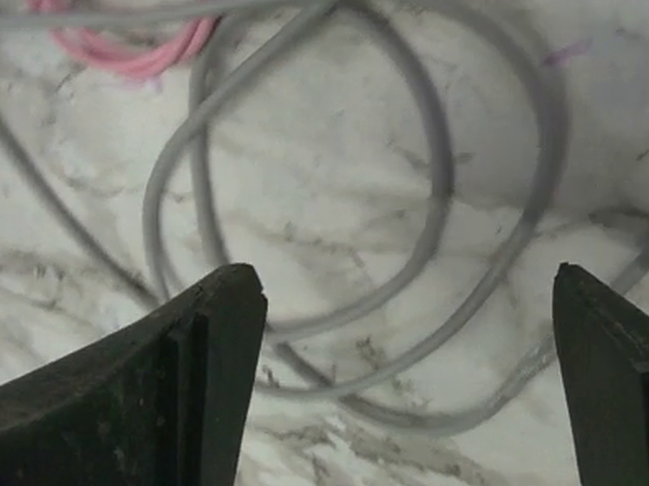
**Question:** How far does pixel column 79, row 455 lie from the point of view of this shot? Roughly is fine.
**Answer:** approximately 8 cm

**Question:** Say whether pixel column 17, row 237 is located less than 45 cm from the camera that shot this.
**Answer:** yes

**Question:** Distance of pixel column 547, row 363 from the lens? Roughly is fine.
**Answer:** approximately 19 cm

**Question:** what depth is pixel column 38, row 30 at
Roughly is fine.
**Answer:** approximately 21 cm

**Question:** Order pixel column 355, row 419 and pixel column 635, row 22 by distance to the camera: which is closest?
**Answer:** pixel column 635, row 22

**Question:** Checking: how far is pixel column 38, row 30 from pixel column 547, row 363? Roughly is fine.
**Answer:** approximately 17 cm

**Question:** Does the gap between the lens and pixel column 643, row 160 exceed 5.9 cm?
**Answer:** yes

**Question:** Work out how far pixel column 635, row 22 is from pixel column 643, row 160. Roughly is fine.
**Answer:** approximately 3 cm

